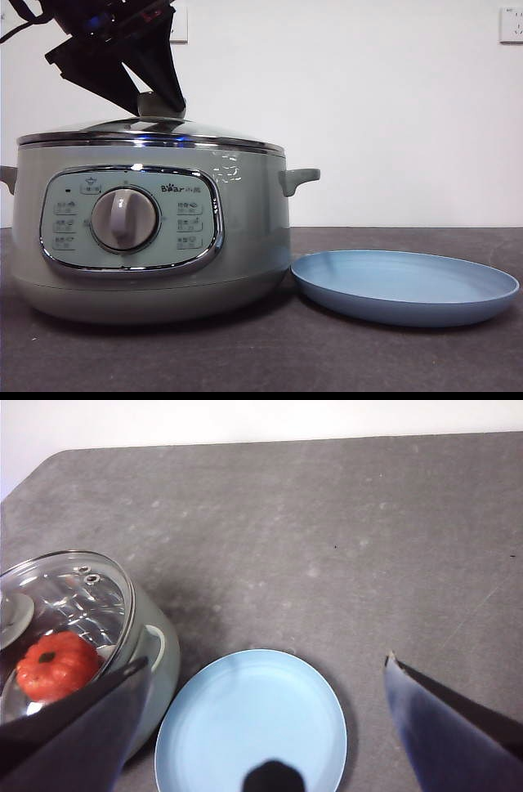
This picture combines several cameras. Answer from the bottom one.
Input: Distance, please: fingertips to the ribbed orange pumpkin seen at column 57, row 665.
Output: 33.2 cm.
